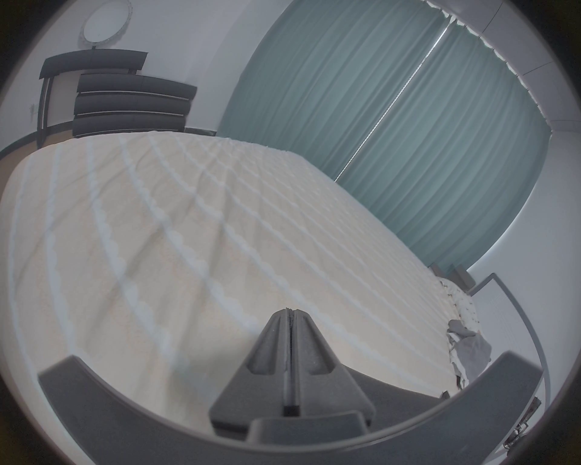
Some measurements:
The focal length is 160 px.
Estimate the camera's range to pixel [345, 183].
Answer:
Approx. 137.8 cm.
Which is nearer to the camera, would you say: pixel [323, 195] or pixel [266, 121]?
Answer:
Pixel [323, 195].
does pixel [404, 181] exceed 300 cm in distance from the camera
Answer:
No.
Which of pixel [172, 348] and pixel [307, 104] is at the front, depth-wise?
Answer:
Pixel [172, 348].
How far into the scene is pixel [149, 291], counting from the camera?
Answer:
Approx. 11.6 cm.
